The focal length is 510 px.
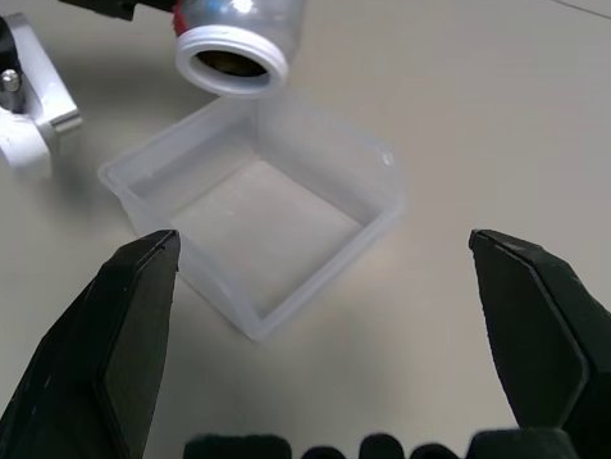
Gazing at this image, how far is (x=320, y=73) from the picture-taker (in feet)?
1.202

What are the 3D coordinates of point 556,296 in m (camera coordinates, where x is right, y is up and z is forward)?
(0.045, -0.012, 0.092)

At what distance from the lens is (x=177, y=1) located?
20.7 cm

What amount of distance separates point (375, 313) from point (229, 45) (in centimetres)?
13.5

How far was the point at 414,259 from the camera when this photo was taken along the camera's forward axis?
0.258 m

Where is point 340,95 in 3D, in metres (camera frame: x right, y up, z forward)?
(0.024, 0.093, 0.349)

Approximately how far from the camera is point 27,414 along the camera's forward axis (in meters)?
0.071

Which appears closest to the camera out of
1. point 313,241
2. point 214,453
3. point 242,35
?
point 214,453

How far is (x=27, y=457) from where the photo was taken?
0.214ft

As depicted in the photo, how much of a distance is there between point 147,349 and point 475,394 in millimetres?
158

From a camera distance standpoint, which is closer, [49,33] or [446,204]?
[446,204]

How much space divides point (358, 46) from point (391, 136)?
109 millimetres

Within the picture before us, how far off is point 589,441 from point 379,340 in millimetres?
149

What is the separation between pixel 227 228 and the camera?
27.5 cm

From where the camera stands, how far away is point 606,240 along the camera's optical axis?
0.262 m

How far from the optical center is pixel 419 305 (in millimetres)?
241

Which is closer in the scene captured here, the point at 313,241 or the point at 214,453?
the point at 214,453
